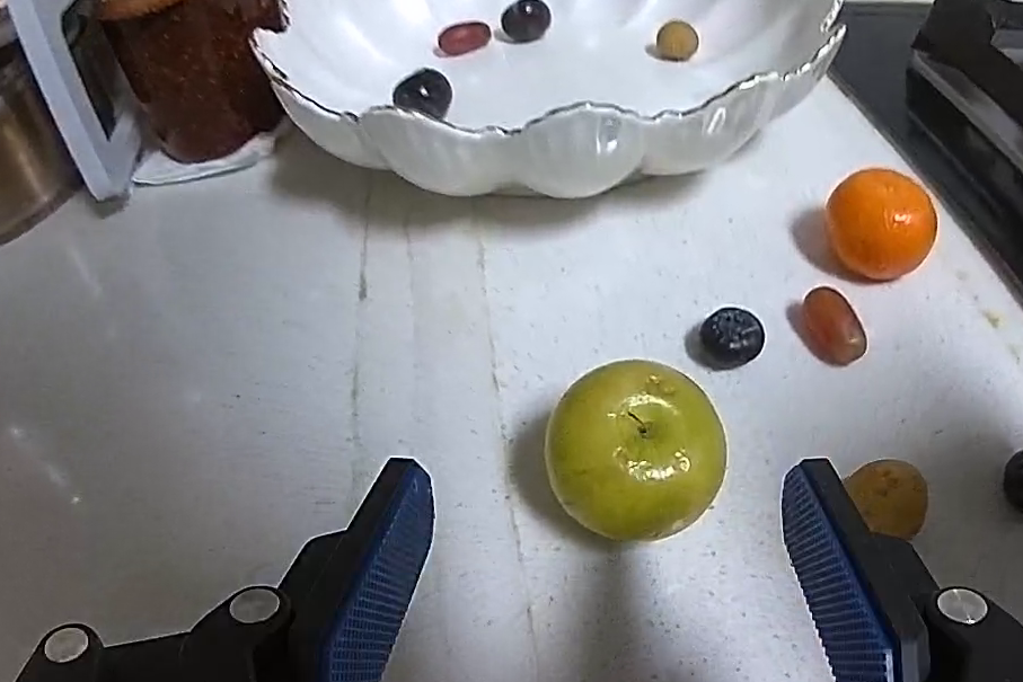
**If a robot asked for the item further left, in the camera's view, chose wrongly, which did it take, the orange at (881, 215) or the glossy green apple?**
the orange

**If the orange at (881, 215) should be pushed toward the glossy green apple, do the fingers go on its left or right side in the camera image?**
right

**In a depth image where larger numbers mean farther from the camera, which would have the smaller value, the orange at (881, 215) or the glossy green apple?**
the glossy green apple

